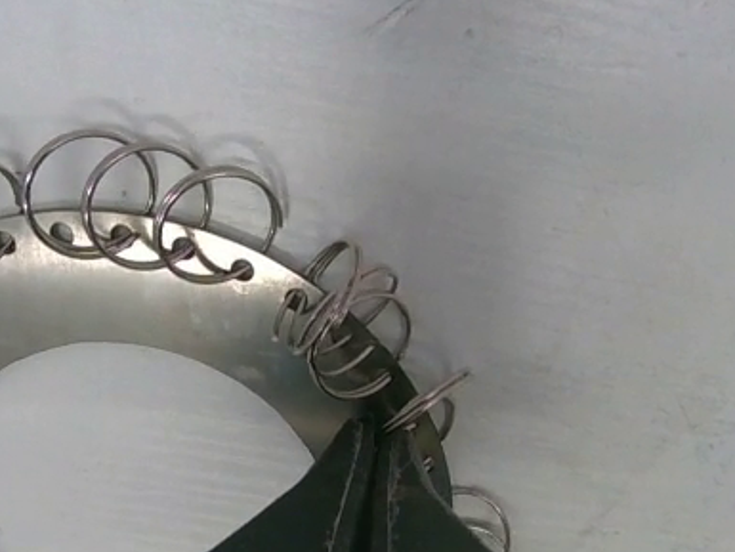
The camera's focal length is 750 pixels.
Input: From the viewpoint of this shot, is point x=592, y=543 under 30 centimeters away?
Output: yes
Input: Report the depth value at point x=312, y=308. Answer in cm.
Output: about 14.5 centimeters
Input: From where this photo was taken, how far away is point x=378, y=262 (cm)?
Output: about 14.3 centimeters
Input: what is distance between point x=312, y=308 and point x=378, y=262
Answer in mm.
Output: about 16 millimeters
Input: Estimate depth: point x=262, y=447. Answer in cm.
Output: about 16.1 centimeters
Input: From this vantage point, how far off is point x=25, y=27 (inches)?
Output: about 5.2 inches
